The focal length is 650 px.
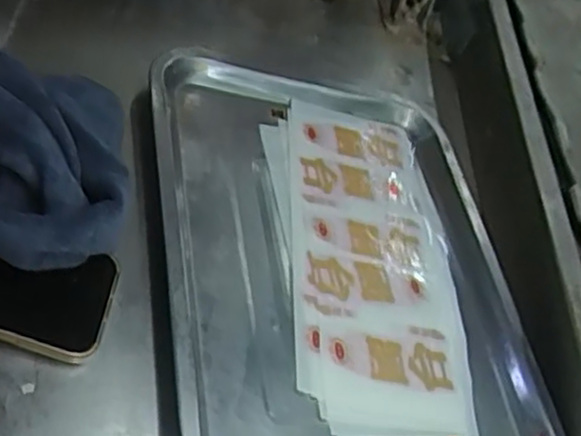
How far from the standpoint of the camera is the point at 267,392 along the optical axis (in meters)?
0.38

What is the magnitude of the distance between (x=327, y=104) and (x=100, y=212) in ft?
0.93

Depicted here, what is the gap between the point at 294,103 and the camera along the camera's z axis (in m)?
0.56

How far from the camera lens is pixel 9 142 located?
1.102 ft

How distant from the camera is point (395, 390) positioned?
427mm

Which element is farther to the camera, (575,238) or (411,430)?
(575,238)

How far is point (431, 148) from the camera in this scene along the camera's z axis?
60.2 centimetres

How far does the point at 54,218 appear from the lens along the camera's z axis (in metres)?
0.32

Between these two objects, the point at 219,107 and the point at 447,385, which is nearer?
the point at 447,385

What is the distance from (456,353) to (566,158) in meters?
0.25

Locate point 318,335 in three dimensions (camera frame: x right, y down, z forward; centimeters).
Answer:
(1.7, 7.7, 42.9)

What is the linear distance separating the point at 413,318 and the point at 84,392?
0.795 feet

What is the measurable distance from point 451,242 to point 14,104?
348 mm

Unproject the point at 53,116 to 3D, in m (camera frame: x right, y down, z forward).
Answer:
(-0.135, -0.058, 0.361)

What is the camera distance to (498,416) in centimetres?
45.5

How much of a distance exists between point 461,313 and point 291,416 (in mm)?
173

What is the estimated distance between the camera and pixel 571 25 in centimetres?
87.0

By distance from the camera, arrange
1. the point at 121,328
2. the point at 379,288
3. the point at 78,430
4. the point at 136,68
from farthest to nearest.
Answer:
the point at 136,68 > the point at 379,288 > the point at 121,328 > the point at 78,430

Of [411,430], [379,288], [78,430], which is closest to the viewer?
[78,430]

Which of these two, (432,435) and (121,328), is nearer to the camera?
(121,328)

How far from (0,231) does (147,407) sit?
0.403 ft

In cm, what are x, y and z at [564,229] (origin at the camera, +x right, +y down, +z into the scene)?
(21.3, 1.2, 58.0)

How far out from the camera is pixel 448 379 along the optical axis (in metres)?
0.46
